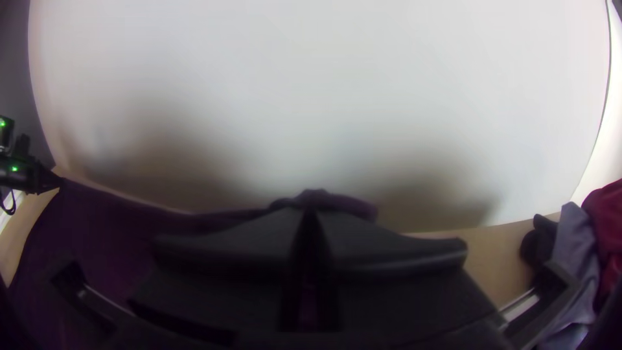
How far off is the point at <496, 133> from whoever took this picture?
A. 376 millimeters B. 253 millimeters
B. 253 millimeters
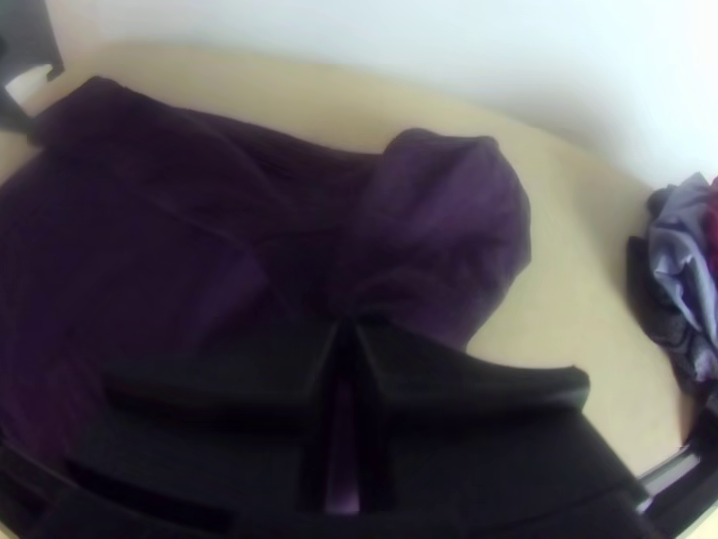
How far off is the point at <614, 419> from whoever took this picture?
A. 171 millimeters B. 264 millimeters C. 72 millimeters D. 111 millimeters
A. 171 millimeters
